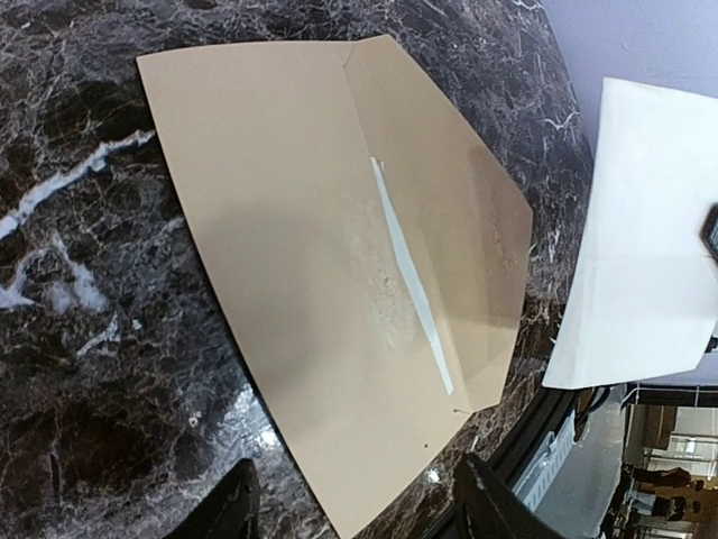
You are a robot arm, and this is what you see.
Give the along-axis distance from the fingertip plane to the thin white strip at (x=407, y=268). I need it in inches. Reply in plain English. The approach depth from the fingertips to the thin white strip at (x=407, y=268) is about 4.1 in.
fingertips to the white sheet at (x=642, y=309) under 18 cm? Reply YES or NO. YES.
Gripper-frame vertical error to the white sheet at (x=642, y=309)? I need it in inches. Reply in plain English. For the arm to point straight at the white sheet at (x=642, y=309), its up/down shift in the end effector's frame is 1.0 in up.
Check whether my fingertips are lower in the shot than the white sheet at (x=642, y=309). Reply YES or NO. YES.
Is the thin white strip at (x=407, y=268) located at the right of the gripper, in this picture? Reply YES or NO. YES.
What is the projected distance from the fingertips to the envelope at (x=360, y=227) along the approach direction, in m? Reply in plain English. The envelope at (x=360, y=227) lies ahead of the gripper tips, along the gripper axis, by 0.095 m.
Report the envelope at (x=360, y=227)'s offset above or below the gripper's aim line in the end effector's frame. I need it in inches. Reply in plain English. The up/down offset of the envelope at (x=360, y=227) from the tool axis, in the tool frame, is 1.5 in up.
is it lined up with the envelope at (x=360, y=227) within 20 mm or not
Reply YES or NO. NO.
